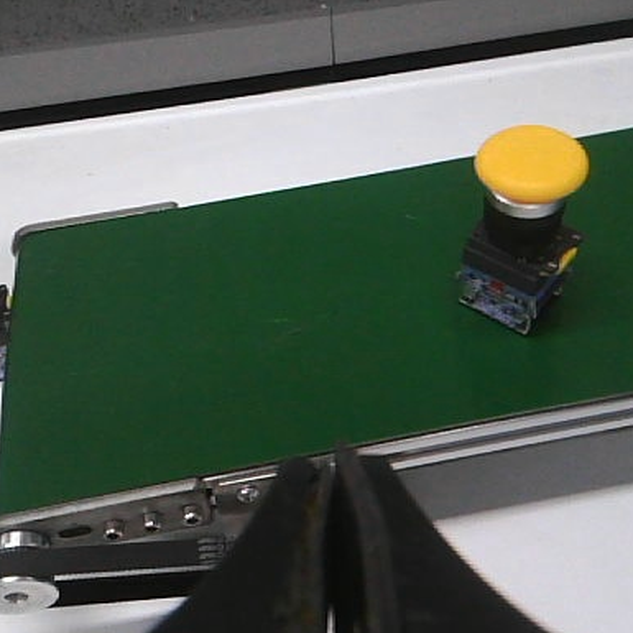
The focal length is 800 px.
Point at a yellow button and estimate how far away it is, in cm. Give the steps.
Position in the image: (526, 163)
Edge pixels: (475, 164), (587, 164)
Apparent size = 587 - 475 = 112 px
Actual size: about 3.6 cm
Depth = focal length * actual size / apparent size = 800 * 3.6 / 112 = 25.7 cm
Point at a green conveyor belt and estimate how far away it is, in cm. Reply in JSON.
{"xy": [226, 336], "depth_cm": 33.8}
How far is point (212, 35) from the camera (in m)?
0.531
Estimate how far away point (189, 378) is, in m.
0.325
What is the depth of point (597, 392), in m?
0.306
